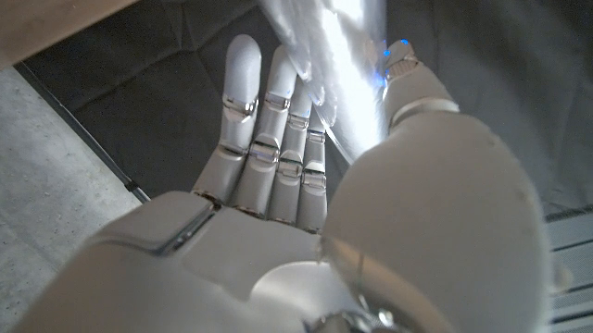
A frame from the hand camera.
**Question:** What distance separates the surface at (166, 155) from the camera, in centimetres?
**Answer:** 54.1cm

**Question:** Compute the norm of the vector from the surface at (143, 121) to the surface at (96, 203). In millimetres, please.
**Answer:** 215mm

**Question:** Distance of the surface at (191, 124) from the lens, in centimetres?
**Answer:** 51.5cm

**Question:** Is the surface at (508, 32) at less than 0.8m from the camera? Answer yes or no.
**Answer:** Yes

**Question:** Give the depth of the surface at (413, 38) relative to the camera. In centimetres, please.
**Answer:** 42.6cm

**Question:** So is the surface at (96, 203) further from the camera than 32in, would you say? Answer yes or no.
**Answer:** No

